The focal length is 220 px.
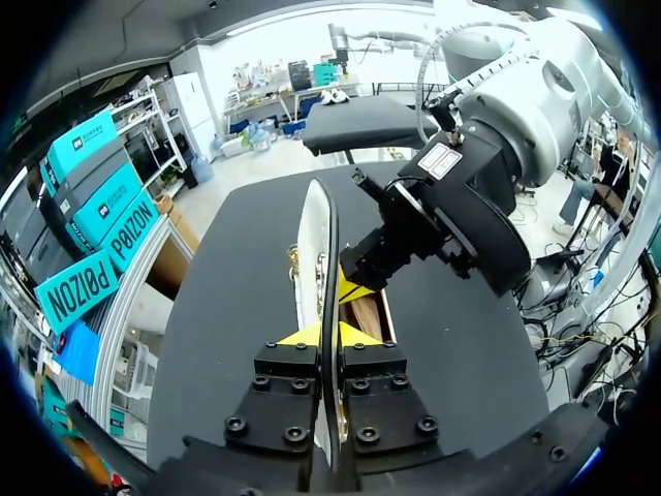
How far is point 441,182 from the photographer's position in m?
0.118

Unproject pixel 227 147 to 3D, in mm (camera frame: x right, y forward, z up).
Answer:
(-1983, 3610, 1916)

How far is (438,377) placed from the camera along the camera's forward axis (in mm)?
237

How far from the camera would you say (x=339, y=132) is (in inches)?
38.17

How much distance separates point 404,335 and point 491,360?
0.151 m

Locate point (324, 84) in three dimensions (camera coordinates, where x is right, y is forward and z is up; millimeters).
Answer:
(-104, 3570, 3290)

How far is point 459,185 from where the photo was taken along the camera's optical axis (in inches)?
4.24

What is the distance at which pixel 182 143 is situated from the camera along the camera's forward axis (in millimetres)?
2961

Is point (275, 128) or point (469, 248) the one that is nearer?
point (469, 248)

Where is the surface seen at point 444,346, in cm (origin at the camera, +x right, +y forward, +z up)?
(16.9, 26.5, -14.8)

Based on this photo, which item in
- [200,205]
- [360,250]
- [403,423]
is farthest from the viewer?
[200,205]

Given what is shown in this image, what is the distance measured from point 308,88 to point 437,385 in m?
4.838

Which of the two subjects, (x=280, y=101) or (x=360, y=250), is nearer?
(x=360, y=250)

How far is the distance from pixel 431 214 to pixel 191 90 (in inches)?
195.75

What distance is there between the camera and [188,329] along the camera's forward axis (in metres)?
0.353

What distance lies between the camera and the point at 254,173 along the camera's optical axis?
2.874 metres

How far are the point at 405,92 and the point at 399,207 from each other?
508.5 cm

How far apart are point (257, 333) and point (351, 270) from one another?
250 mm

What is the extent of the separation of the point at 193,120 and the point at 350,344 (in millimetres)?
4647

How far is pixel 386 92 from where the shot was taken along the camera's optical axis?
372.1 centimetres

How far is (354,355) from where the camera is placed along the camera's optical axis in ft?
0.262

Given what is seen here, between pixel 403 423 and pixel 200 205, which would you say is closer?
pixel 403 423

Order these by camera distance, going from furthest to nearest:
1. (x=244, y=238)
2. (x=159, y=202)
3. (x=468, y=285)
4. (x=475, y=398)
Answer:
(x=159, y=202)
(x=244, y=238)
(x=468, y=285)
(x=475, y=398)
